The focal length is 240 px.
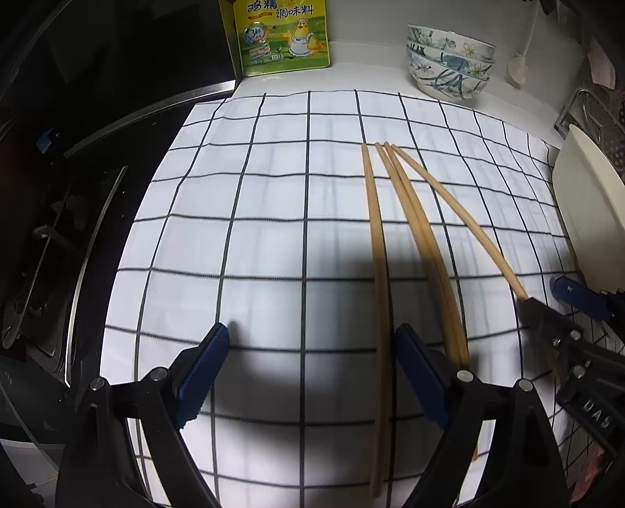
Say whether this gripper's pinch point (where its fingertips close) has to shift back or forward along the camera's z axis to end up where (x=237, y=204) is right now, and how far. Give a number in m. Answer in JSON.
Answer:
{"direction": "forward", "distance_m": 0.020}

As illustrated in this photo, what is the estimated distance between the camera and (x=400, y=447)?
9.1 cm

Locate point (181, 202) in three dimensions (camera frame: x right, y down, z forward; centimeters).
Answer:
(-9.3, -4.3, 14.8)

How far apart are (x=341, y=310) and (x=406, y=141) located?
15.7 cm

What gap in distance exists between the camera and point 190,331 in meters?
0.12

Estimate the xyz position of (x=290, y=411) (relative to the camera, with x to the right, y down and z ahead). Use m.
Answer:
(-0.010, 0.074, 0.102)

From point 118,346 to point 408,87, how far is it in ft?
1.31

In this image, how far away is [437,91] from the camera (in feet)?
0.68

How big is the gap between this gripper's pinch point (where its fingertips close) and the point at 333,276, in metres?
0.03

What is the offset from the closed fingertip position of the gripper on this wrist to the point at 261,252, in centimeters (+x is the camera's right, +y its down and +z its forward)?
(-2.9, -4.0, 0.7)

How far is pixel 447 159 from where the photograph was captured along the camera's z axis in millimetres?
170

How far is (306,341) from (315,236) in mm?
61

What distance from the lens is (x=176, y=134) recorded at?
0.21 meters

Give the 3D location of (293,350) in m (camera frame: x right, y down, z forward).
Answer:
(-0.009, 0.045, 0.115)

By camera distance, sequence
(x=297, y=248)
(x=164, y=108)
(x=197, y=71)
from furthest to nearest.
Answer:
(x=164, y=108) → (x=197, y=71) → (x=297, y=248)

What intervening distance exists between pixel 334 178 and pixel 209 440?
18.2cm

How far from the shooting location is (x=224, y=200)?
151 millimetres

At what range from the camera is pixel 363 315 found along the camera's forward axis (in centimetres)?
12.2

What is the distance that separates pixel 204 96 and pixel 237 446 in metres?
0.37

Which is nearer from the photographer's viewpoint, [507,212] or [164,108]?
[507,212]

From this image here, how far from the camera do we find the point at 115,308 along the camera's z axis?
11.3cm

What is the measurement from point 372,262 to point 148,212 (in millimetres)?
160

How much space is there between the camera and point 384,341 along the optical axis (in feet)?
0.38

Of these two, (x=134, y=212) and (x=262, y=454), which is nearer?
(x=262, y=454)

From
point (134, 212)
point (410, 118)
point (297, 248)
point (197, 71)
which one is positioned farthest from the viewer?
point (197, 71)

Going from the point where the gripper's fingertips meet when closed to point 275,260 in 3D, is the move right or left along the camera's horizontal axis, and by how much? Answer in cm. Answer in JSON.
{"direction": "left", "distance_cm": 2.0}

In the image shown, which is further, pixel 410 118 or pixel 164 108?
pixel 164 108
